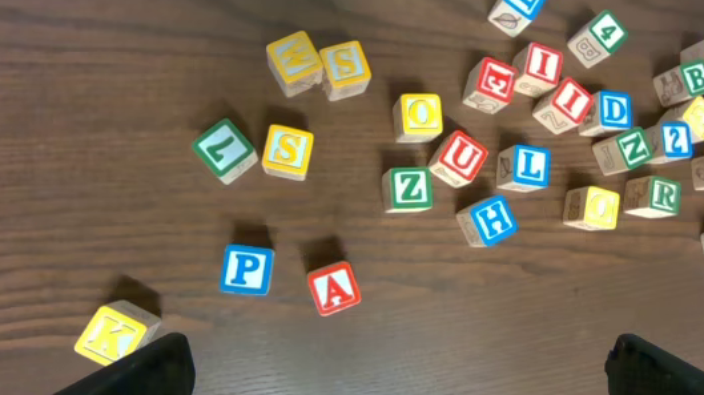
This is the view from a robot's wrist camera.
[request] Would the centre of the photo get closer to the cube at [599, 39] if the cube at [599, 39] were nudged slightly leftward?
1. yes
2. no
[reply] 1
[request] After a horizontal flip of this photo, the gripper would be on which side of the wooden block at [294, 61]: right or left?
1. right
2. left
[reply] 2
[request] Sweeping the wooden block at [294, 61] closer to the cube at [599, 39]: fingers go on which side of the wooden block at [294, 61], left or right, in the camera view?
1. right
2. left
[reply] 2
